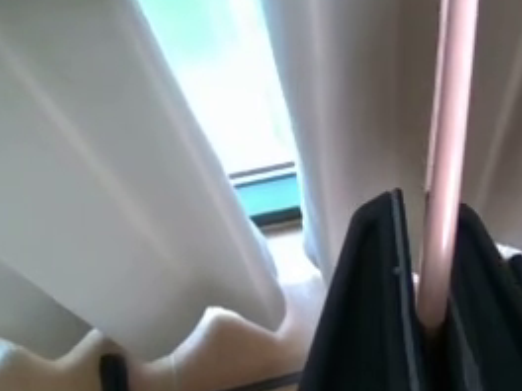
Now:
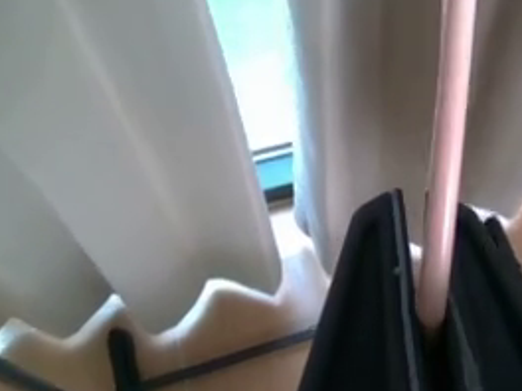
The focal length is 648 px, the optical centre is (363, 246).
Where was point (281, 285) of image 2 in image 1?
[285, 319]
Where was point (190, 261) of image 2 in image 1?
[183, 285]
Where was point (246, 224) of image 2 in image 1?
[243, 266]
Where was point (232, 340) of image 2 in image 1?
[230, 374]
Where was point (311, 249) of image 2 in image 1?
[319, 278]
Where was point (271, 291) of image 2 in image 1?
[273, 326]
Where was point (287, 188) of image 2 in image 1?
[292, 212]
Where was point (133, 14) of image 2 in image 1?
[90, 72]
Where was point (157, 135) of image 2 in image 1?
[135, 186]
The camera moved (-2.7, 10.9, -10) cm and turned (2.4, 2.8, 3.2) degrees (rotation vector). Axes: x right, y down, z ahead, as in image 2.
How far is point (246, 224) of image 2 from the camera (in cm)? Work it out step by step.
In image 1: (243, 266)
Lens distortion: small
With the camera's turn undone = (243, 266) rotated by (-2.4, -2.8, -3.2) degrees = (212, 301)
Shift in y = 301 - 224 = 77 px
Pixels from centre = 301 - 246 = 55 px
Depth = (focal length * move down - pixels from centre * move ahead) / shift = (648 * 10.9 - 55 * (-10)) / 77 = (7063.2 - (-550)) / 77 = 7613.2 / 77 = 98.9 cm
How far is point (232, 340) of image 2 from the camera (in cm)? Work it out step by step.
In image 1: (230, 374)
Lens distortion: small
With the camera's turn undone = (230, 374) rotated by (-2.4, -2.8, -3.2) degrees = (204, 412)
Shift in y = 412 - 340 = 72 px
Pixels from centre = 412 - 246 = 166 px
Depth = (focal length * move down - pixels from centre * move ahead) / shift = (648 * 10.9 - 166 * (-10)) / 72 = (7063.2 - (-1660)) / 72 = 8723.2 / 72 = 121.2 cm
